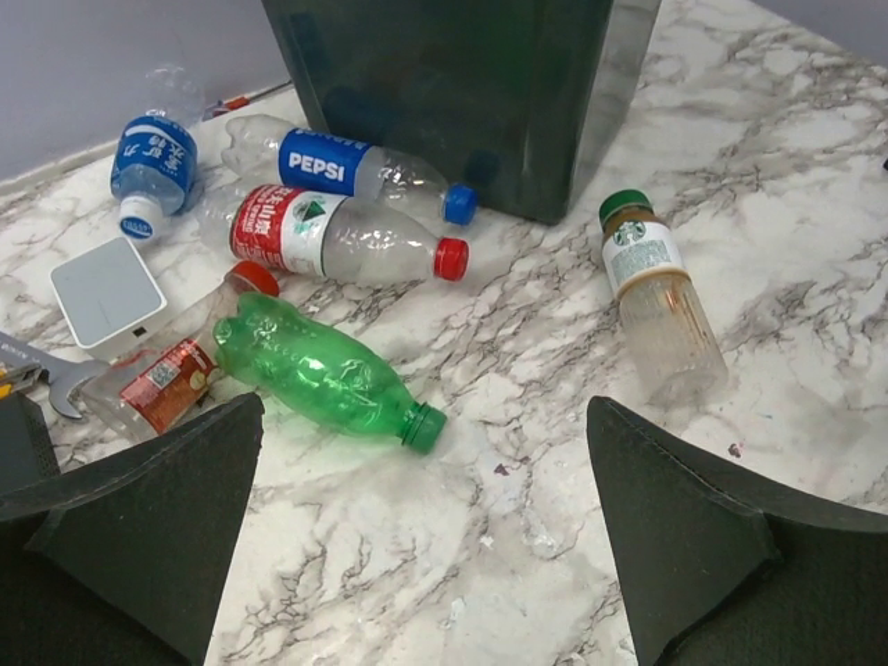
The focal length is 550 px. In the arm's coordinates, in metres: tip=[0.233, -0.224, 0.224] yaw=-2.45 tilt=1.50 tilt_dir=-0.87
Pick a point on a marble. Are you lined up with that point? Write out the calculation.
Marble: at (461, 555)
Where the gripper would land if lowered straight down: (452, 579)
Error right in the picture ~ 0.006 m
Error up in the picture ~ 0.013 m
Picture right, in the arm's axes = (cos(yaw), sin(yaw)) = (cos(-2.45), sin(-2.45)) = (-0.770, -0.638)
Picture up, in the arm's axes = (-sin(yaw), cos(yaw)) = (0.638, -0.770)
Move = error right * picture right + error up * picture up = 0.006 * (-0.770, -0.638) + 0.013 * (0.638, -0.770) = (0.004, -0.014) m
New position = tip + move = (0.233, -0.224) + (0.004, -0.014) = (0.237, -0.238) m
Distance to move = sqrt(0.004**2 + (-0.014)**2) = 0.015 m
Lined up (within 0.02 m)? 0.015 < 0.02, so yes
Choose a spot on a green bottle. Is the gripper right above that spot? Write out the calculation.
Green bottle: at (319, 371)
Where the gripper would land if lowered straight down: (452, 579)
Error right in the picture ~ -0.080 m
Error up in the picture ~ 0.110 m
Picture right, in the arm's axes = (cos(yaw), sin(yaw)) = (cos(-2.45), sin(-2.45)) = (-0.770, -0.638)
Picture up, in the arm's axes = (-sin(yaw), cos(yaw)) = (0.638, -0.770)
Move = error right * picture right + error up * picture up = -0.080 * (-0.770, -0.638) + 0.110 * (0.638, -0.770) = (0.132, -0.034) m
New position = tip + move = (0.233, -0.224) + (0.132, -0.034) = (0.365, -0.258) m
Distance to move = sqrt(0.132**2 + (-0.034)**2) = 0.136 m
Lined up (within 0.02 m)? 0.136 >= 0.02, so no
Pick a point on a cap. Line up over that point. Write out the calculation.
Cap: at (451, 257)
Where the gripper would land if lowered straight down: (452, 579)
Error right in the picture ~ 0.002 m
Error up in the picture ~ 0.210 m
Picture right, in the arm's axes = (cos(yaw), sin(yaw)) = (cos(-2.45), sin(-2.45)) = (-0.770, -0.638)
Picture up, in the arm's axes = (-sin(yaw), cos(yaw)) = (0.638, -0.770)
Move = error right * picture right + error up * picture up = 0.002 * (-0.770, -0.638) + 0.210 * (0.638, -0.770) = (0.132, -0.163) m
New position = tip + move = (0.233, -0.224) + (0.132, -0.163) = (0.365, -0.387) m
Distance to move = sqrt(0.132**2 + (-0.163)**2) = 0.210 m
Lined up to begin with (within 0.02 m)? 0.210 >= 0.02, so no
